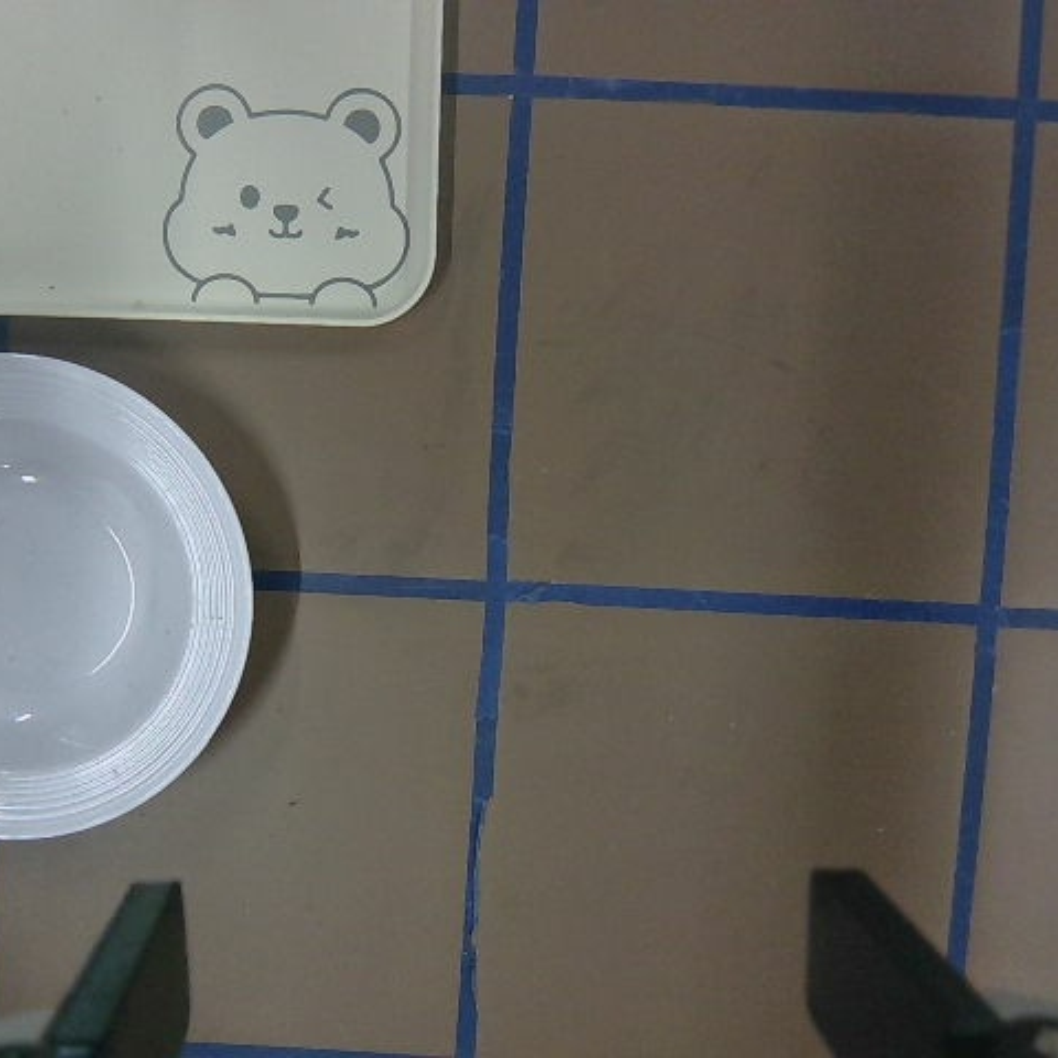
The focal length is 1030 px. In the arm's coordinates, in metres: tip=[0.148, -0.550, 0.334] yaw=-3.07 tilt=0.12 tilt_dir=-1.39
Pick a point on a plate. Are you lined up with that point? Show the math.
Plate: at (9, 583)
Spot straight below the gripper: (451, 650)
Error right in the image ≈ -0.212 m
Error up in the image ≈ 0.037 m
Image right, in the arm's axes = (cos(yaw), sin(yaw)) = (cos(-3.07), sin(-3.07)) = (-0.997, -0.072)
Image up, in the arm's axes = (-sin(yaw), cos(yaw)) = (0.072, -0.997)
Move = error right × image right + error up × image up = -0.212 × (-0.997, -0.072) + 0.037 × (0.072, -0.997) = (0.214, -0.022) m
Goal = tip + move = (0.148, -0.550) + (0.214, -0.022) = (0.362, -0.572) m
Distance to move = √(0.214² + (-0.022)²) = 0.215 m
Lined up (within 0.02 m)? 0.215 ≥ 0.02, so no
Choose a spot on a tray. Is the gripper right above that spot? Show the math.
Tray: at (177, 159)
Spot straight below the gripper: (451, 650)
Error right in the image ≈ -0.125 m
Error up in the image ≈ 0.237 m
Image right, in the arm's axes = (cos(yaw), sin(yaw)) = (cos(-3.07), sin(-3.07)) = (-0.997, -0.072)
Image up, in the arm's axes = (-sin(yaw), cos(yaw)) = (0.072, -0.997)
Move = error right × image right + error up × image up = -0.125 × (-0.997, -0.072) + 0.237 × (0.072, -0.997) = (0.142, -0.227) m
Goal = tip + move = (0.148, -0.550) + (0.142, -0.227) = (0.290, -0.777) m
Distance to move = √(0.142² + (-0.227)²) = 0.268 m
Lined up (within 0.02 m)? 0.268 ≥ 0.02, so no
